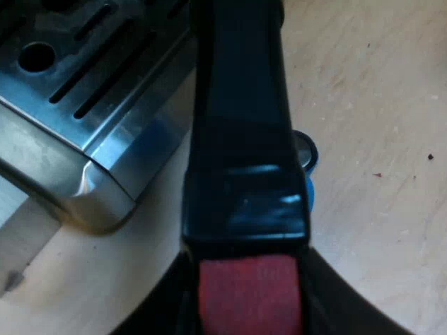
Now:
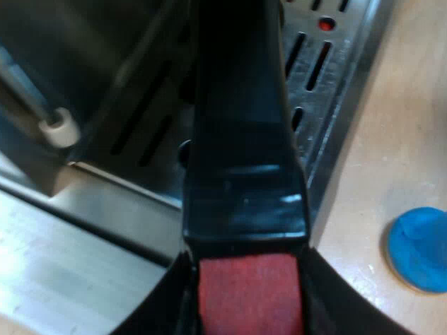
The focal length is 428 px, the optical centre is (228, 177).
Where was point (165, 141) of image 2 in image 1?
[10, 41]
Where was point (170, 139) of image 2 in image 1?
[16, 40]
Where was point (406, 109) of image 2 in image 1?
[292, 68]
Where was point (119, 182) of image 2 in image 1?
out of view
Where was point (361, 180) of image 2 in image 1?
hidden
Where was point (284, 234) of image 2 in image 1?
moved
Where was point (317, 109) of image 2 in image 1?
[169, 36]
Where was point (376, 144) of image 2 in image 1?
hidden
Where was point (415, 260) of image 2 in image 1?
hidden
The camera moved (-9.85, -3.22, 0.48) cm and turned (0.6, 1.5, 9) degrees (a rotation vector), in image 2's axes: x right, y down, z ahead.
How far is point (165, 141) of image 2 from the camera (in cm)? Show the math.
Match in image 1: (10, 41)
Lens distortion: small
Corrected for the turn = (10, 41) rotated by (-0.6, -1.5, -9) degrees = (-22, 81)
Disparity in x = -22 - 165 = -187 px
Pixels from centre = -22 - 228 = -250 px
Depth = (focal length * move right - pixels from centre * move ahead) / disparity = (428 * (-9.85) - (-250) * 0.48) / (-187) = (-4215.8 - (-120)) / (-187) = -4095.8 / (-187) = 21.9 cm
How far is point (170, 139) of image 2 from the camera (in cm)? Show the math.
Match in image 1: (16, 40)
Lens distortion: small
Corrected for the turn = (16, 40) rotated by (-0.6, -1.5, -9) degrees = (-16, 79)
Disparity in x = -16 - 170 = -186 px
Pixels from centre = -16 - 228 = -244 px
Depth = (focal length * move right - pixels from centre * move ahead) / disparity = (428 * (-9.85) - (-244) * 0.48) / (-186) = (-4215.8 - (-117.12)) / (-186) = -4098.68 / (-186) = 22.0 cm
